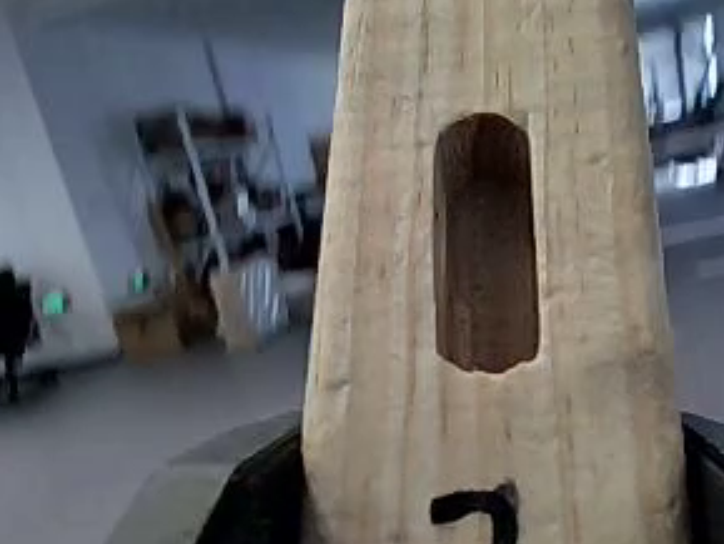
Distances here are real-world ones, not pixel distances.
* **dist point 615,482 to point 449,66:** 0.057 m.
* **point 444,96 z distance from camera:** 0.097 m.
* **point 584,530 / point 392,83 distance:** 0.060 m.
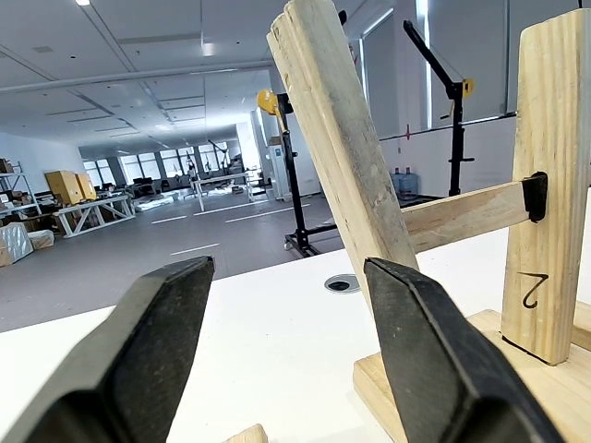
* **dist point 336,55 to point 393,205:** 0.065 m.
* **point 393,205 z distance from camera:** 0.126 m.
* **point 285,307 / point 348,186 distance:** 0.254 m.
